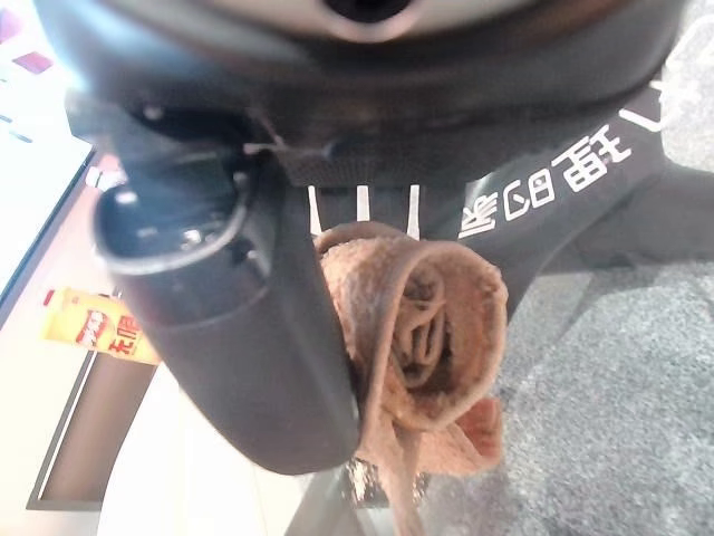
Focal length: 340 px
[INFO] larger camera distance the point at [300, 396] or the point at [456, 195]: point at [456, 195]
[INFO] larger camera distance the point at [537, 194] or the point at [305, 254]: point at [537, 194]
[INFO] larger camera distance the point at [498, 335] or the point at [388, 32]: point at [498, 335]
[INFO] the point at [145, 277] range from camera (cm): 5
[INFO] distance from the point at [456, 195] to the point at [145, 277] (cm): 7
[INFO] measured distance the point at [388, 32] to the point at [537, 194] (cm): 16
